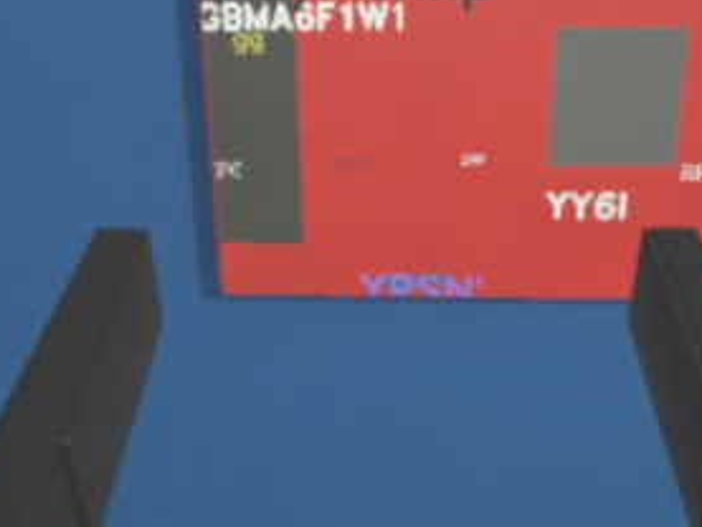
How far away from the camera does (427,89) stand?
0.248 metres

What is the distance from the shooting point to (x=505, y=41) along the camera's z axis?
24.1 cm

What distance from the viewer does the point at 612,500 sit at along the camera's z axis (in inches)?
12.35

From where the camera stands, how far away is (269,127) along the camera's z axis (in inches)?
10.06

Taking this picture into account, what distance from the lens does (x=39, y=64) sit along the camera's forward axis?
0.263 meters

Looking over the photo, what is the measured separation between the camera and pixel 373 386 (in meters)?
0.301

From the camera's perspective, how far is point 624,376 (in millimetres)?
293

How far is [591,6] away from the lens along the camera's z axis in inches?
9.26

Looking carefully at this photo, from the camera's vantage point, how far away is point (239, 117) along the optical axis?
25.5cm
